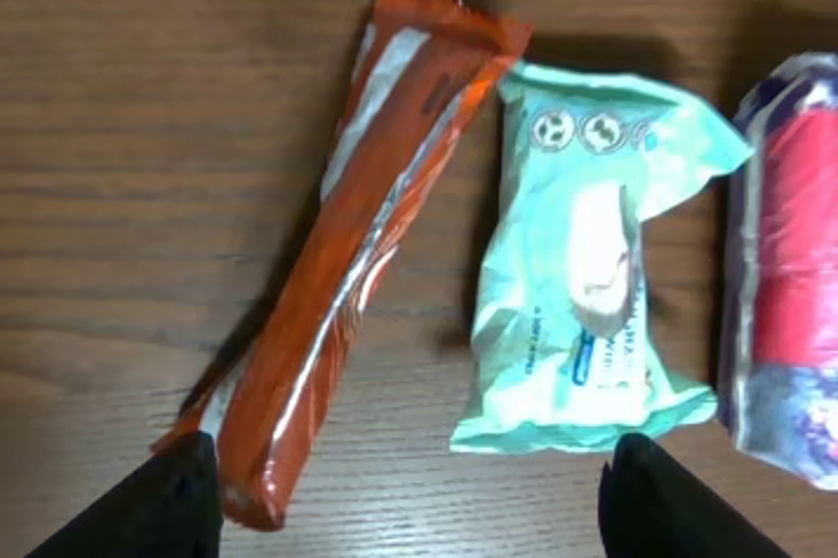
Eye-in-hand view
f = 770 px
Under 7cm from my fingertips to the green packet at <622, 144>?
No
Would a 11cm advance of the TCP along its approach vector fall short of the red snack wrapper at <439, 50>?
Yes
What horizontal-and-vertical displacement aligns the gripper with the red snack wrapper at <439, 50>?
Right: 0.9cm, up: 1.2cm
